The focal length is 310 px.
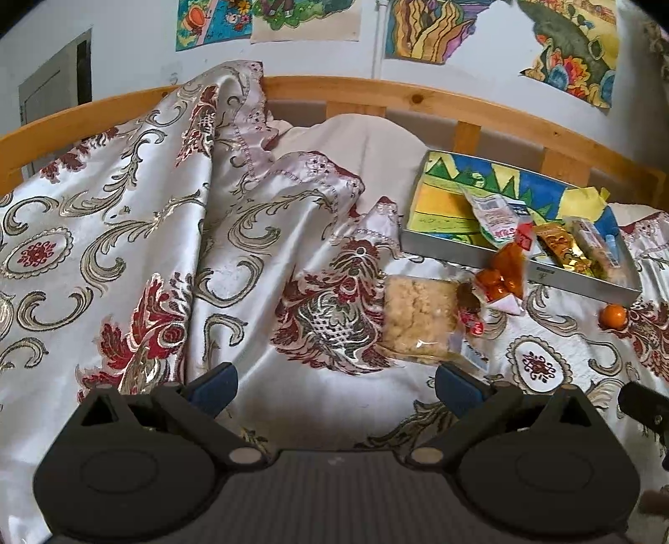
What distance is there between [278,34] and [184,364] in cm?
71.4

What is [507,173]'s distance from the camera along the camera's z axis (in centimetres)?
46.4

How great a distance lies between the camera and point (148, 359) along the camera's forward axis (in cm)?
15.6

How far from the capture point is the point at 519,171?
0.456 metres

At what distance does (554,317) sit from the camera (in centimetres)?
27.9

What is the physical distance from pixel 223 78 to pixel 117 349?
0.407 m

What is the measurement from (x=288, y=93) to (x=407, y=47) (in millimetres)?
269

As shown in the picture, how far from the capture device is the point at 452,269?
1.140 feet

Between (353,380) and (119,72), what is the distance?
44.54 inches

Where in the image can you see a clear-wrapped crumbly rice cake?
[418, 317]

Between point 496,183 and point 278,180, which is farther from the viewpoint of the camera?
point 496,183

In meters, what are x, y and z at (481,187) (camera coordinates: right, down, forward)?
(0.246, -0.175, 0.467)

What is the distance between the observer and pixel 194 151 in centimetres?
28.9

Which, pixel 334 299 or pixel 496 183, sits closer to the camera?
pixel 334 299

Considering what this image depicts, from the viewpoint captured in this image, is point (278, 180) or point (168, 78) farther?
point (168, 78)

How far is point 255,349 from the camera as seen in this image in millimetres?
222

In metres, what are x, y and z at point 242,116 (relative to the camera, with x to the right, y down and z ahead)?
(-0.162, -0.299, 0.456)

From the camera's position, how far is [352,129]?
19.12 inches
